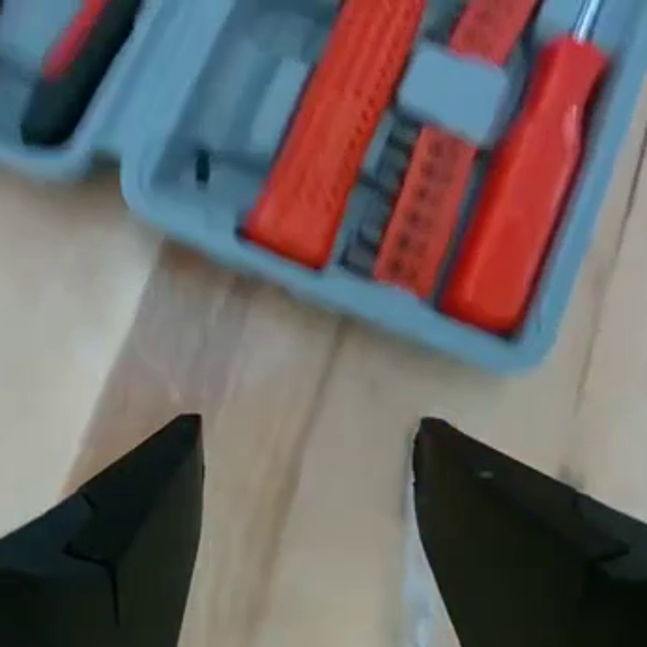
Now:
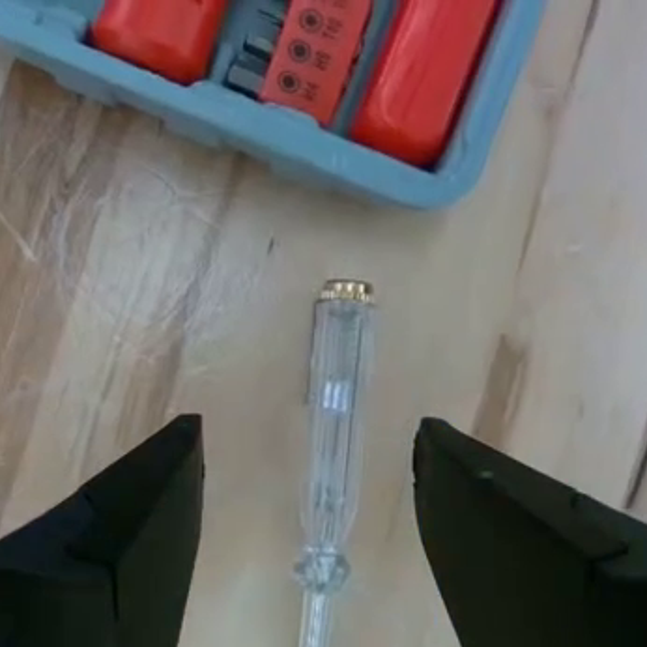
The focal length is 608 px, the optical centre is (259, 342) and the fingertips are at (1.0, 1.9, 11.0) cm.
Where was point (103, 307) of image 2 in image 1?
[236, 440]
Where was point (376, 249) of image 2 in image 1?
[459, 398]
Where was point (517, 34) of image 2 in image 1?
[576, 237]
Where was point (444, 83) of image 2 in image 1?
[518, 273]
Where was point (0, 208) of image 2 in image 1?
[152, 356]
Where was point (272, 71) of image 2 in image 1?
[381, 259]
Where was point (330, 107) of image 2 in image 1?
[426, 287]
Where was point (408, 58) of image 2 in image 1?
[490, 253]
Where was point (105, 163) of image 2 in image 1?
[238, 319]
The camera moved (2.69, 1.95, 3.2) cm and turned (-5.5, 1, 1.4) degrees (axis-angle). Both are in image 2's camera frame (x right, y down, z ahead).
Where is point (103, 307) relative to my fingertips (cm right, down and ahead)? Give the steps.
In image 1: (236, 440)
Lens distortion: small
With the camera's turn undone = (236, 440) rotated by (5.5, -1, -1.4) degrees = (227, 382)
Parallax in x = 227 - 103 = 124 px
Pixels from centre = 227 - 259 = -32 px
Depth = (focal length * move right - pixels from centre * move ahead) / parallax = (608 * 2.69 - (-32) * 3.2) / 124 = (1635.52 - (-102.4)) / 124 = 1737.92 / 124 = 14.0 cm
Right of the camera = (x - centre x) * depth / focal length = (103 - 259) * 14.0 / 608 = -3.6 cm
Down from the camera = (y - centre y) * depth / focal length = (307 - 342) * 14.0 / 608 = -0.8 cm
Offset = (right, down, depth) - fingertips = (-3.6, -0.8, 14.0) - (1.0, 1.9, 11.0) = (-4.6, -2.7, 3.0) cm
Between the fingers? no
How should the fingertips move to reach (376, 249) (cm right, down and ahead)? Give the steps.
In image 1: (459, 398)
Lens distortion: small
With the camera's turn undone = (459, 398) rotated by (5.5, -1, -1.4) degrees = (447, 335)
Parallax in y = 335 - 249 = 86 px
Pixels from centre = 335 - 342 = -7 px
Depth = (focal length * move down - pixels from centre * move ahead) / parallax = (608 * 1.95 - (-7) * 3.2) / 86 = (1185.6 - (-22.4)) / 86 = 1208 / 86 = 14.0 cm
Right of the camera = (x - centre x) * depth / focal length = (376 - 259) * 14.0 / 608 = 2.7 cm
Down from the camera = (y - centre y) * depth / focal length = (249 - 342) * 14.0 / 608 = -2.1 cm
Offset = (right, down, depth) - fingertips = (2.7, -2.1, 14.0) - (1.0, 1.9, 11.0) = (1.7, -4.0, 3.0) cm
Between the fingers? no
